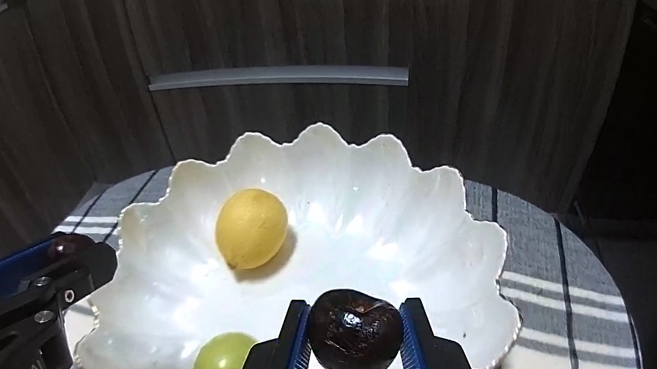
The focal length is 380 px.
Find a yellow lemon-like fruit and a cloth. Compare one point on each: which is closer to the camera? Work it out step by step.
Yellow lemon-like fruit: at (251, 224), depth ≈ 26.2 cm
Cloth: at (575, 346), depth ≈ 23.5 cm
Compare the depths: 23.5 < 26.2
Closer: cloth
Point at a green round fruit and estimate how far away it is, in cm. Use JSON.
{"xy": [224, 355], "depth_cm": 19.6}
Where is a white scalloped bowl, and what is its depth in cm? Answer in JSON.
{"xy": [384, 227], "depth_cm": 30.1}
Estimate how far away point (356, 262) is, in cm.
29.6
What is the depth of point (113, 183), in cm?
101.9
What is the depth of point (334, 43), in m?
0.65
